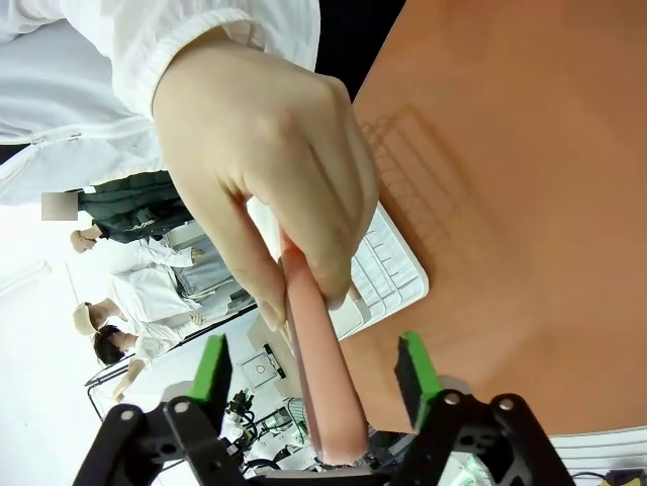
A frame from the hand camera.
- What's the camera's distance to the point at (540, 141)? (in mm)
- 317 mm
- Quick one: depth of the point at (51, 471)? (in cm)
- 302.0 cm
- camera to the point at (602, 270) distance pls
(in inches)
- 11.8 in
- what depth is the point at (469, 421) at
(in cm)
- 9.2 cm
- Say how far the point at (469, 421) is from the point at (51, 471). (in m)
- 5.289 m
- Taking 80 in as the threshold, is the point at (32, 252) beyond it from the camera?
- yes
